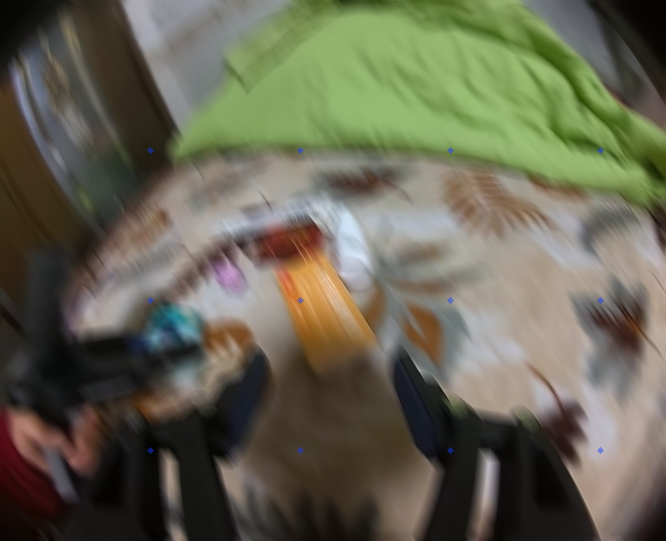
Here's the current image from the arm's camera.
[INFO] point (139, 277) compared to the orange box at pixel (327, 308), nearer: The orange box at pixel (327, 308)
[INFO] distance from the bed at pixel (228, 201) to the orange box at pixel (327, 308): 26.4 cm
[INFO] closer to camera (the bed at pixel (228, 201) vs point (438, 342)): Point (438, 342)
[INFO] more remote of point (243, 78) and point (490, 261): Point (243, 78)
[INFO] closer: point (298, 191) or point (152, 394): Point (152, 394)
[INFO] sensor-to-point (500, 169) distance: 30.1 cm
